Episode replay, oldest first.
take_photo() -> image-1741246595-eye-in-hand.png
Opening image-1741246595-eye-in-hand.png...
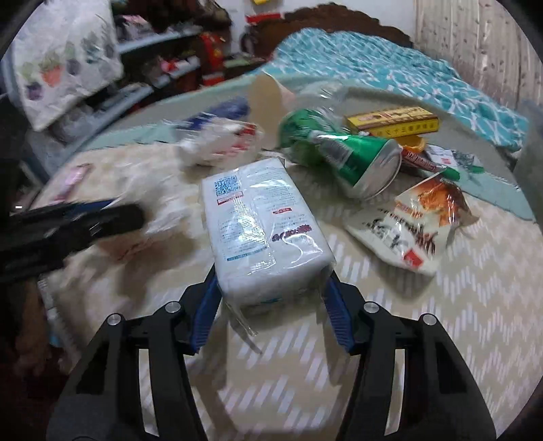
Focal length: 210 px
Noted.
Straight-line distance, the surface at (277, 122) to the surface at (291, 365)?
229 millimetres
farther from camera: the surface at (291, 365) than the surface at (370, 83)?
No
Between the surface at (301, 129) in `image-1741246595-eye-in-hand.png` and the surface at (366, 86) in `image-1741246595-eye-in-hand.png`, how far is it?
380 millimetres
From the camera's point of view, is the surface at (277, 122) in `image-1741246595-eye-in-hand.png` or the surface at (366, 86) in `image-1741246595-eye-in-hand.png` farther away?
The surface at (366, 86) in `image-1741246595-eye-in-hand.png`
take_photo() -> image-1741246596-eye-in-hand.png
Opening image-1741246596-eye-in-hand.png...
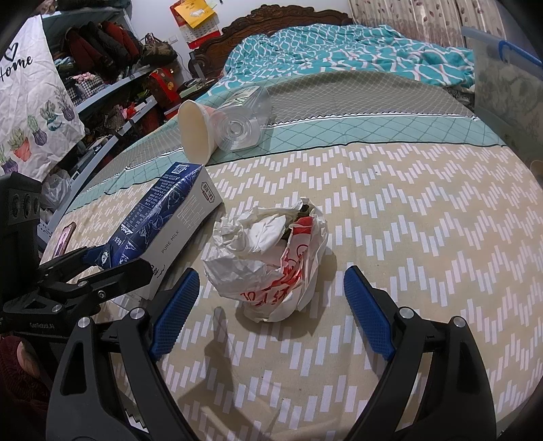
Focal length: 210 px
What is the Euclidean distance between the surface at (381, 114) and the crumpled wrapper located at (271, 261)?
270 millimetres
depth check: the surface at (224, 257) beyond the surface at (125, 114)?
No
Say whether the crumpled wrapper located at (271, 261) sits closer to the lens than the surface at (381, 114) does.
Yes
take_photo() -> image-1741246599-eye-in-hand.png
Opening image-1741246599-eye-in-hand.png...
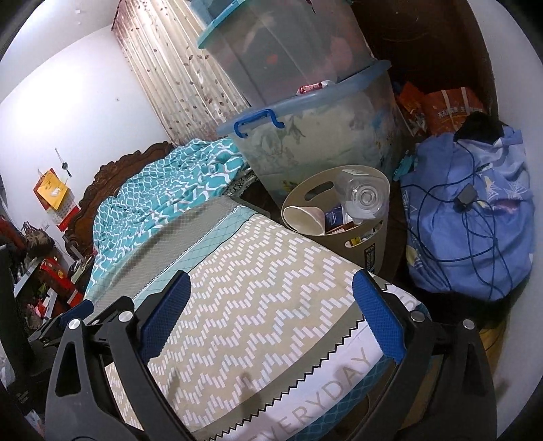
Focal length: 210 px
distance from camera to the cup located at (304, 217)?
375 millimetres
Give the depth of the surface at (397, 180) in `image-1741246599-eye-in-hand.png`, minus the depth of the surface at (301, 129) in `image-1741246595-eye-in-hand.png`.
448 millimetres
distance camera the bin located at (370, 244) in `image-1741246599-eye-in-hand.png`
327 millimetres
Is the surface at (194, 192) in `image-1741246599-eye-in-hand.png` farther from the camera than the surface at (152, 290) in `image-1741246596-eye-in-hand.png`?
Yes
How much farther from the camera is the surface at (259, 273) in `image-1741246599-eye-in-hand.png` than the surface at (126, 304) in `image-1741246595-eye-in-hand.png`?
160 millimetres
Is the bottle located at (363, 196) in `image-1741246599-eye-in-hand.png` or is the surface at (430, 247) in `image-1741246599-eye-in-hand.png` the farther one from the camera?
The surface at (430, 247) in `image-1741246599-eye-in-hand.png`
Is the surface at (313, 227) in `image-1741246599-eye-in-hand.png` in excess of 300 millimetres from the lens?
Yes
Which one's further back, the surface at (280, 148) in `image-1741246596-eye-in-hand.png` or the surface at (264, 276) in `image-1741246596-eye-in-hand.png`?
The surface at (280, 148) in `image-1741246596-eye-in-hand.png`
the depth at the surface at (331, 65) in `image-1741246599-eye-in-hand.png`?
355 millimetres
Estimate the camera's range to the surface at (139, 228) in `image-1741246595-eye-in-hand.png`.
113 millimetres
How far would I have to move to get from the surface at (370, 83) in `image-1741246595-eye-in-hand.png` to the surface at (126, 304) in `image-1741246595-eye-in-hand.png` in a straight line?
645 millimetres
